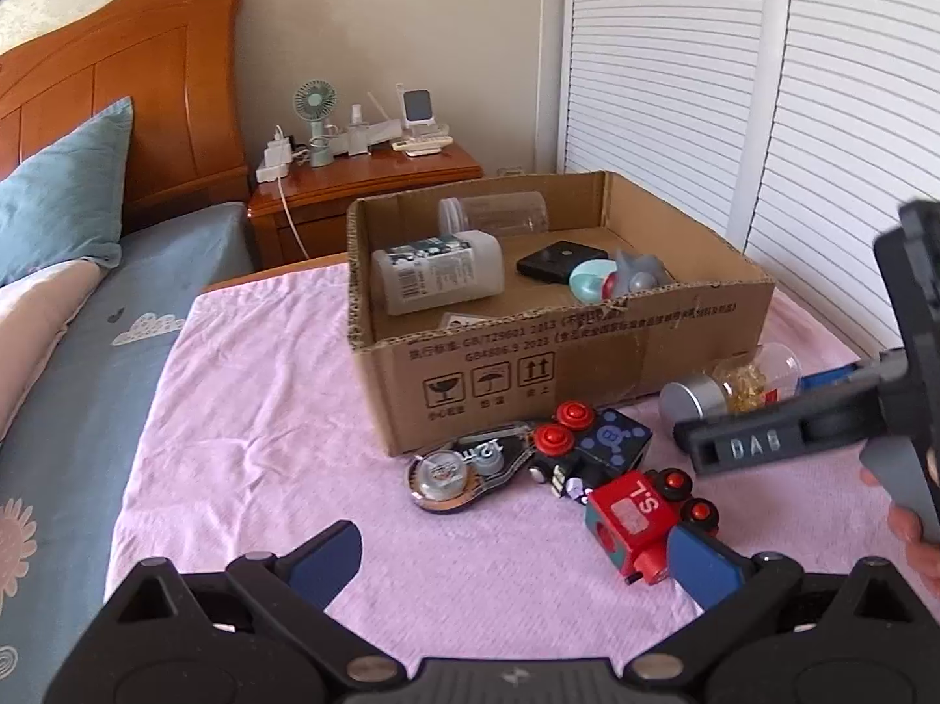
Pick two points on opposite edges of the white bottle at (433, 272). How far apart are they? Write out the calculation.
Physical size ≈ 8.3 cm
Edges: (381, 283), (502, 258)
Size in the image = √((502 − 381)² + (283 − 258)²) = 124 px
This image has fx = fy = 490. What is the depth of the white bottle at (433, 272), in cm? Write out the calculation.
Depth = focal length × physical size / size in the image = 490 × 8.3 / 124 = 32.8 cm
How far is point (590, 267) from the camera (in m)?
0.341
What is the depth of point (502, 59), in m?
1.054
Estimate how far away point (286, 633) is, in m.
0.066
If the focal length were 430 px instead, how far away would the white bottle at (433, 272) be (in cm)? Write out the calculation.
Depth = focal length × physical size / size in the image = 430 × 8.3 / 124 = 28.8 cm
